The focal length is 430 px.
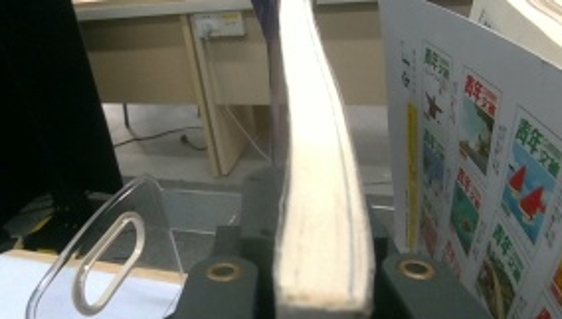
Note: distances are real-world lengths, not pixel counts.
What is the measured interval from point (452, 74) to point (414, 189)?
0.077 m

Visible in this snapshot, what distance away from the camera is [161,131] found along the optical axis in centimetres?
220.4

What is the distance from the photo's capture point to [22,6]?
1177mm

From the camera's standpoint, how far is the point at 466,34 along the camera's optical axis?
0.465 ft

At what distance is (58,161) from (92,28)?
19.67 inches

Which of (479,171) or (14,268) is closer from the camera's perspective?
(479,171)

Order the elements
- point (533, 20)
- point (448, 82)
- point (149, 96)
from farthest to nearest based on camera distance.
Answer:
point (149, 96) > point (448, 82) > point (533, 20)

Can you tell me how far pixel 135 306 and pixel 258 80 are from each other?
1.210 meters

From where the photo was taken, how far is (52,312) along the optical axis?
23.6 cm

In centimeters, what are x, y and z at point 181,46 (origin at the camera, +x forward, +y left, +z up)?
(150.9, 35.3, 39.6)

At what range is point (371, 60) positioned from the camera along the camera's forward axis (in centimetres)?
140.2

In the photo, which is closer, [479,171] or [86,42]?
[479,171]

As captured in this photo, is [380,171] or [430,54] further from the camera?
[380,171]

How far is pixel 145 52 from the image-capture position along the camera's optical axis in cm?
155.2

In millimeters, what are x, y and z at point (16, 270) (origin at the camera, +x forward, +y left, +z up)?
(456, 293, -123)

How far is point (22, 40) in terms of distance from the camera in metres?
1.222

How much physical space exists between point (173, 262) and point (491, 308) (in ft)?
0.966

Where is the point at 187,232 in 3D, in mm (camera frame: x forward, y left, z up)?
(350, 78, -61)

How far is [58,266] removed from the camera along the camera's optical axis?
0.238 metres

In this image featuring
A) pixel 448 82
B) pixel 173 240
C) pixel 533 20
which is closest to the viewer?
pixel 533 20

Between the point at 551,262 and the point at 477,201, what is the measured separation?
4.4cm

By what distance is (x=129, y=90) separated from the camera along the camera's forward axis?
5.447ft

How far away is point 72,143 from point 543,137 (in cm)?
150.7
